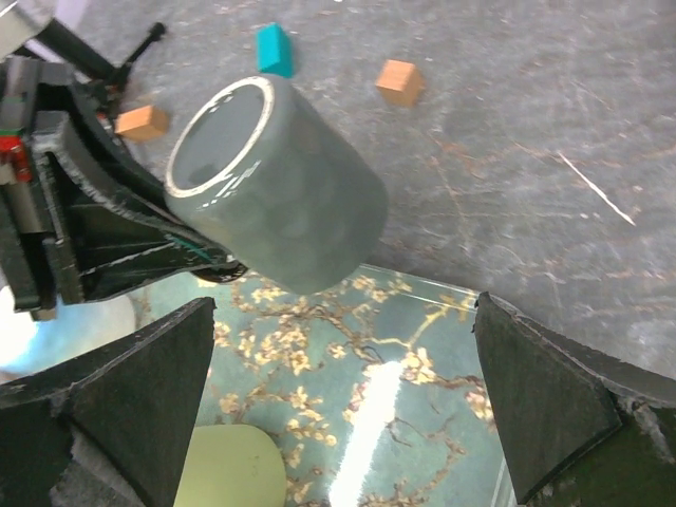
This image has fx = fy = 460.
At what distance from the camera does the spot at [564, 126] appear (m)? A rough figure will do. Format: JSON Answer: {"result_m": 0.31}
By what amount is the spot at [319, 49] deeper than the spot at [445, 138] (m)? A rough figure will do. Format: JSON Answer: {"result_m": 0.09}
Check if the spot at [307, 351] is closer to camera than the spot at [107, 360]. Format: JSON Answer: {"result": false}
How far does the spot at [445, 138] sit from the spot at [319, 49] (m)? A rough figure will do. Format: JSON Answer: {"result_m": 0.17}
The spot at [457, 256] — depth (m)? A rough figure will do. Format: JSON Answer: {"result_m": 0.32}
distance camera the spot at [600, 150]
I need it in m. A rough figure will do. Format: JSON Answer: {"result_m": 0.30}
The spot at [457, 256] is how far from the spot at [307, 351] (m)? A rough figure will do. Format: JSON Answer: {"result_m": 0.13}
